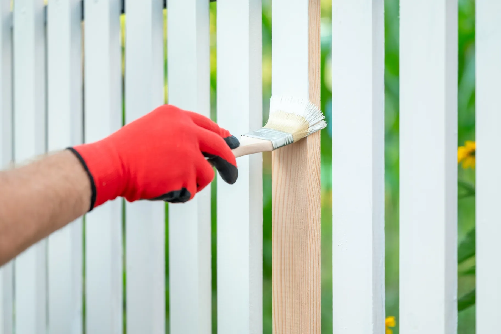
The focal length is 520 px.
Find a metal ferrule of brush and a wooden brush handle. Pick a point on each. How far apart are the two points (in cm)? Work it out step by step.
Metal ferrule of brush: pixel (272, 136), depth ~ 55.0 cm
Wooden brush handle: pixel (252, 146), depth ~ 54.2 cm
Gap across the image ~ 2.4 cm
Depth gap = 55.0 - 54.2 = 0.8 cm
Total distance = sqrt(gap across the image**2 + depth gap**2) = sqrt(2.4**2 + 0.8**2) = 2.5 cm
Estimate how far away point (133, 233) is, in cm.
74.0
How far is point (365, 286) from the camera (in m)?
0.553
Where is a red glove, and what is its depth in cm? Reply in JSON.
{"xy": [159, 157], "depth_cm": 48.6}
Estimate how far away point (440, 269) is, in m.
0.508
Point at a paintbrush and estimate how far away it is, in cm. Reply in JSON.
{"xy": [283, 125], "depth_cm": 57.6}
